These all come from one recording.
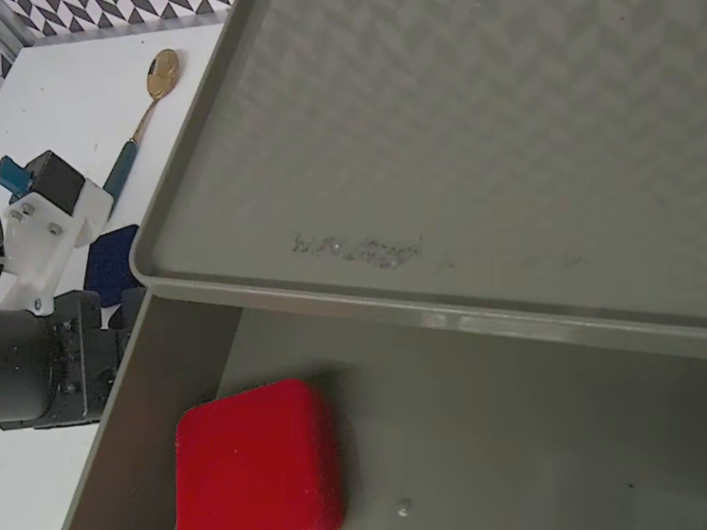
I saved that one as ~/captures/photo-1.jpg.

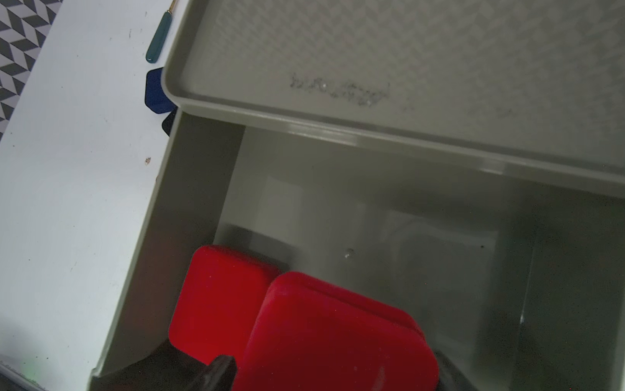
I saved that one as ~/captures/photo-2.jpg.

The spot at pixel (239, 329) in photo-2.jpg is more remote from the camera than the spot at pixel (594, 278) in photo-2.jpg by 4.0 cm.
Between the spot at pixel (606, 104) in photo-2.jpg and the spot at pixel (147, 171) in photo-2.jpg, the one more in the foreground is the spot at pixel (606, 104) in photo-2.jpg.
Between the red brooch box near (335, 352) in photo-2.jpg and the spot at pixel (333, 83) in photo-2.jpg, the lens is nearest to the red brooch box near (335, 352) in photo-2.jpg.
